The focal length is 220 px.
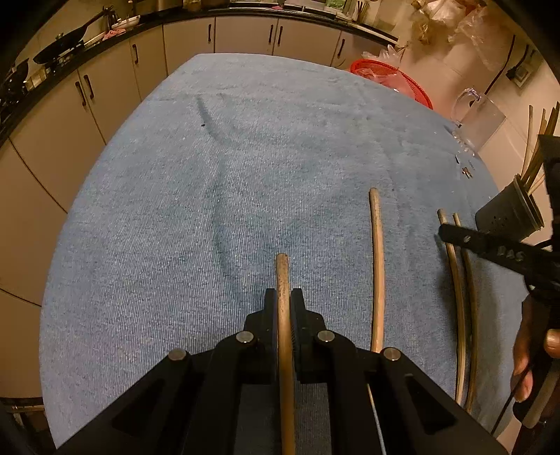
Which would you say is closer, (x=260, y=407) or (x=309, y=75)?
(x=260, y=407)

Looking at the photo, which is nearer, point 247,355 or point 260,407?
point 247,355

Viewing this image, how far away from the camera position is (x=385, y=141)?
221 mm

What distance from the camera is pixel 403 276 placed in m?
0.14

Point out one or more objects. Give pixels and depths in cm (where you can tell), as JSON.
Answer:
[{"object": "blue cloth", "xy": [210, 175], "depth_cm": 15.6}, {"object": "pan", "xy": [63, 46]}]

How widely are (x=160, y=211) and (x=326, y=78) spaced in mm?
342

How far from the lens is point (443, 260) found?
0.523 feet

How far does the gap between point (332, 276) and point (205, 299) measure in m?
0.08

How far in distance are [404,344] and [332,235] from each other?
99 mm

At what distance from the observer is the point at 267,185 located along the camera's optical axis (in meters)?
0.16

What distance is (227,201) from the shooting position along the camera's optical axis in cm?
14.8

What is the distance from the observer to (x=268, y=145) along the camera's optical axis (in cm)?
18.0

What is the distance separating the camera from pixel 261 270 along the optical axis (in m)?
0.13

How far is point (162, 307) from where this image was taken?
0.361 feet

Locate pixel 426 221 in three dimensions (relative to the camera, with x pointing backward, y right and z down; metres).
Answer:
(-0.176, 0.147, -0.018)

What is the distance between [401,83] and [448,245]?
1.961 feet

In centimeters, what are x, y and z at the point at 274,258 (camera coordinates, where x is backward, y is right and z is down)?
(-13.6, -0.3, 1.2)

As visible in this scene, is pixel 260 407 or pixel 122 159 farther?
pixel 122 159
